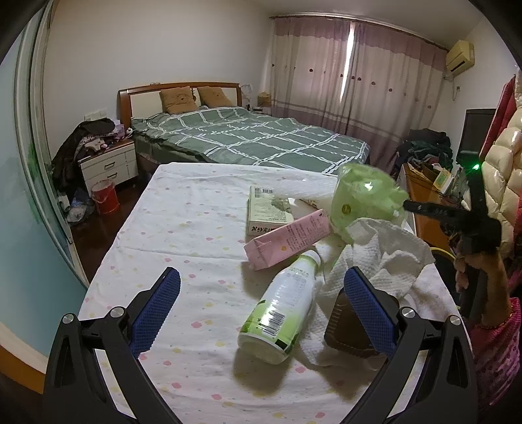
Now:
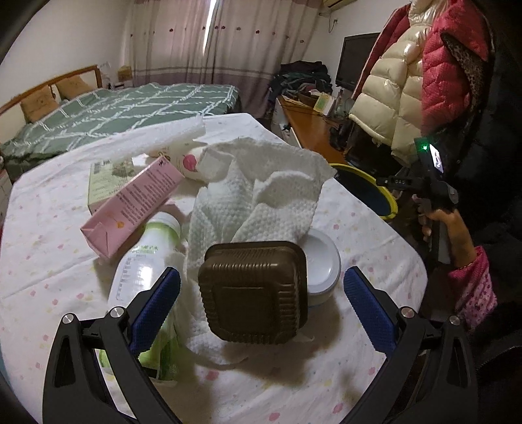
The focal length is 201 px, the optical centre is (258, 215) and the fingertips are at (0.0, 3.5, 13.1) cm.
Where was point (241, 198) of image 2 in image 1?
[374, 262]
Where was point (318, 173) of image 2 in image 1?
[423, 258]
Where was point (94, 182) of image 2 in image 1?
[255, 204]
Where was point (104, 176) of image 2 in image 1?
[265, 203]
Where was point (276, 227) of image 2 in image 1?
[388, 286]
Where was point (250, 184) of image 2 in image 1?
[380, 253]
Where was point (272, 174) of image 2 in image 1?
[396, 251]
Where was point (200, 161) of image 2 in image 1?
[351, 226]
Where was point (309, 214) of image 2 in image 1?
[409, 285]
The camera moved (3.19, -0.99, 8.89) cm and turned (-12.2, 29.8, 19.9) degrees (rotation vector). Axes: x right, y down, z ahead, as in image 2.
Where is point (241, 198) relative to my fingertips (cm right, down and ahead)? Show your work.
Same point in image 1: (374, 262)
Lens distortion: too large to triangulate
Depth ≈ 15.3 cm
Right of the camera = (x - centre x) * depth / focal length = (241 - 258) * 15.3 / 201 = -1.3 cm
Down from the camera = (y - centre y) * depth / focal length = (198 - 215) * 15.3 / 201 = -1.3 cm
From the fingertips = (right, down, depth) - fingertips = (-1.3, -1.3, 15.3) - (0.0, 3.5, 13.1) = (-1.3, -4.8, 2.2) cm
Is that point where the fingertips would close? no
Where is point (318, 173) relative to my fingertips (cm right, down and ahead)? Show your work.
Same point in image 1: (423, 258)
Lens distortion: too large to triangulate
Depth ≈ 16.8 cm
Right of the camera ≈ 5.2 cm
Down from the camera ≈ -3.7 cm
From the fingertips = (right, down, depth) - fingertips = (5.2, -3.7, 16.8) - (0.0, 3.5, 13.1) = (5.2, -7.2, 3.7) cm
Is that point where the fingertips would close? no
